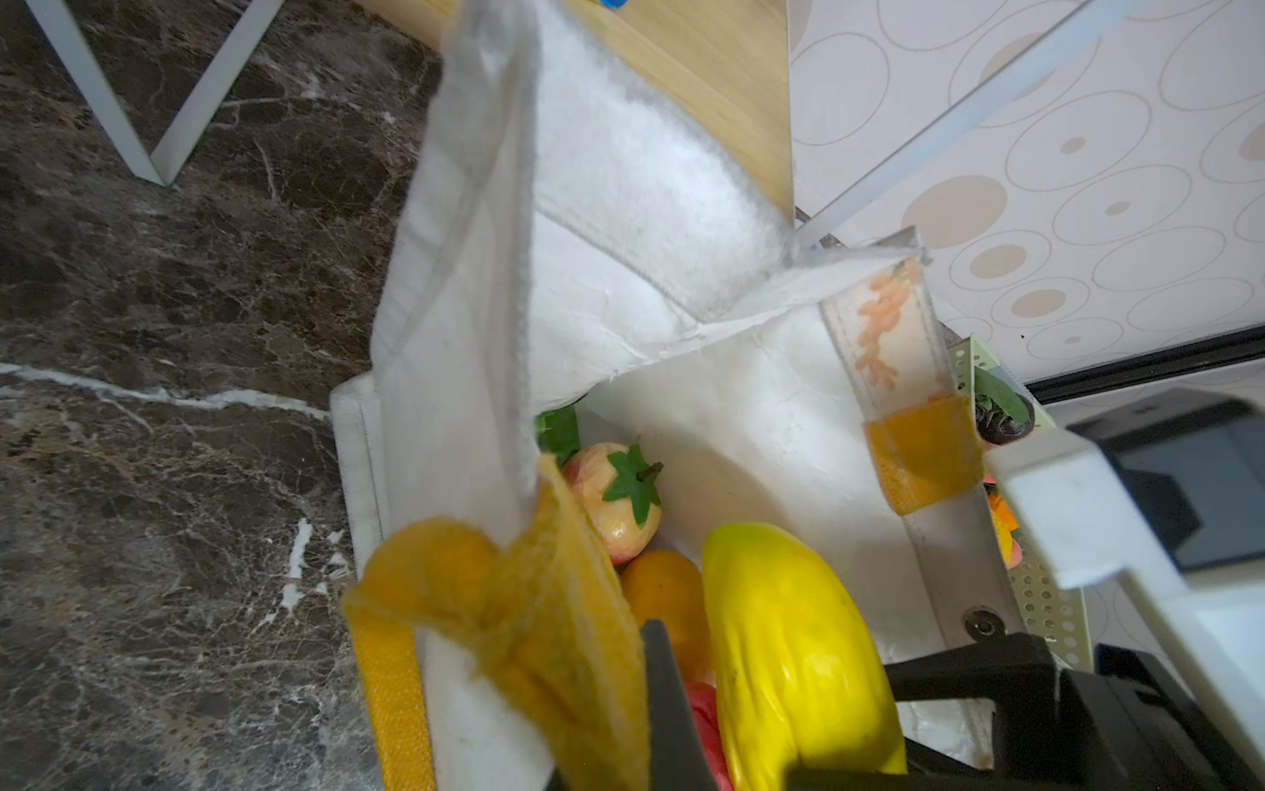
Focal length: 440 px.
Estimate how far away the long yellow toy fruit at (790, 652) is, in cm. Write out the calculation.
Real size ≈ 4.8 cm
Opposite edges: (714, 663), (873, 641)
Size in the image = √((873 - 714)² + (663 - 641)²) = 161 px
Distance from the camera = focal length · real size / size in the image = 440 · 4.8 / 161 = 13.1 cm
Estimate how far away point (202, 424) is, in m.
0.21
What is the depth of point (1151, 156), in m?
0.44
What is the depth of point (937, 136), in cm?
15.0
